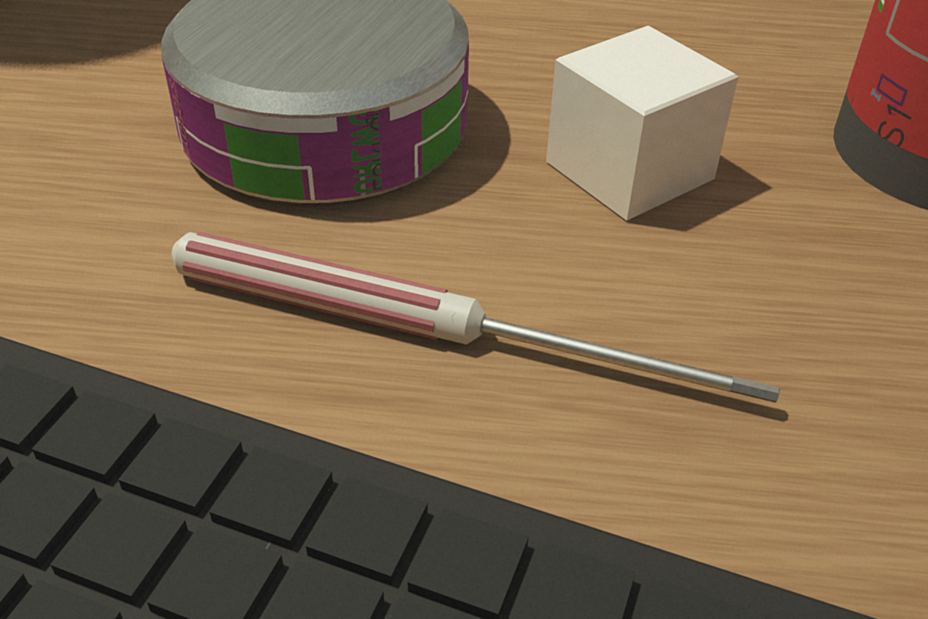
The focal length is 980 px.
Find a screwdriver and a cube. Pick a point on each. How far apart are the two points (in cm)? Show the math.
Screwdriver: at (402, 304), depth ≈ 22.4 cm
Cube: at (639, 119), depth ≈ 24.3 cm
Difference across the image ≈ 7.4 cm
Depth difference = 24.3 - 22.4 = 1.9 cm
Distance = sqrt(difference across the image^2 + depth difference^2) = sqrt(7.4^2 + 1.9^2) = 7.6 cm
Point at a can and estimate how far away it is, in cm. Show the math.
Location: (317, 94)
Opposite edges: (171, 102), (467, 102)
Size in pixels = 467 - 171 = 296 px
Real size ≈ 8.0 cm
Depth = focal length * real size / size in pixels = 980 * 8.0 / 296 = 26.5 cm
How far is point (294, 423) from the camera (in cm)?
20.9
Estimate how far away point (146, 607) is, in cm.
16.2
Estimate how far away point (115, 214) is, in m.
0.262
